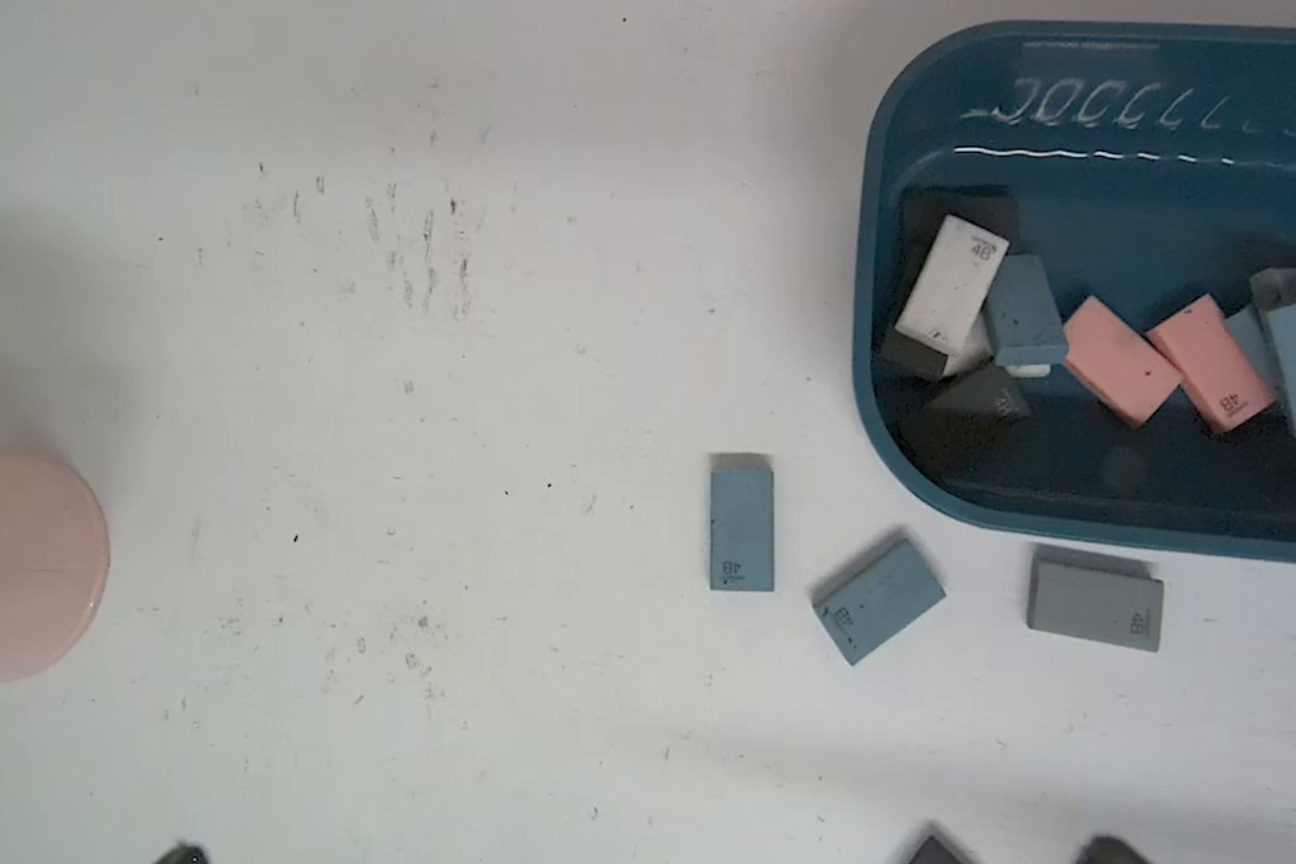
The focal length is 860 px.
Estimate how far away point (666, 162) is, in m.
0.373
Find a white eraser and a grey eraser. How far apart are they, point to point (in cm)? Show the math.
White eraser: at (945, 304), depth ≈ 31.7 cm
Grey eraser: at (741, 480), depth ≈ 33.9 cm
Gap across the image ≈ 9.6 cm
Depth gap = 33.9 - 31.7 = 2.2 cm
Total distance = sqrt(gap across the image^2 + depth gap^2) = sqrt(9.6^2 + 2.2^2) = 9.8 cm
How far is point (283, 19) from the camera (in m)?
0.407
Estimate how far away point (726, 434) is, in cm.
35.2
